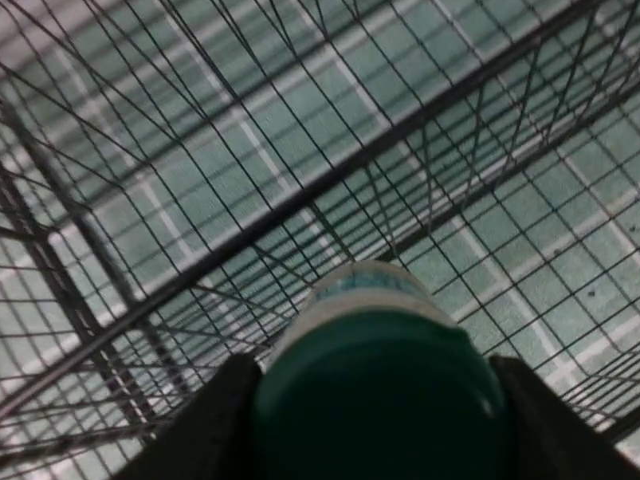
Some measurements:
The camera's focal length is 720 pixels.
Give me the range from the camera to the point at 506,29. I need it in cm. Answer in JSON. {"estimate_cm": 29}
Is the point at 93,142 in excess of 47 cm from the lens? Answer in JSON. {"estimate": false}
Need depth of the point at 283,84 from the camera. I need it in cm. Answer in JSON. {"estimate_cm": 30}
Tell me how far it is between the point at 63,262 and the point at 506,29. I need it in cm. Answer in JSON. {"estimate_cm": 20}
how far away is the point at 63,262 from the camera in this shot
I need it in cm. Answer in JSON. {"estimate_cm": 30}
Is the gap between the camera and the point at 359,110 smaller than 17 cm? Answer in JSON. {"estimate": false}
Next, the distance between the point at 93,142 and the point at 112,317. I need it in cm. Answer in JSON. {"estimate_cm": 7}
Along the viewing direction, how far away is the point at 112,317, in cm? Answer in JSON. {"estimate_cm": 29}
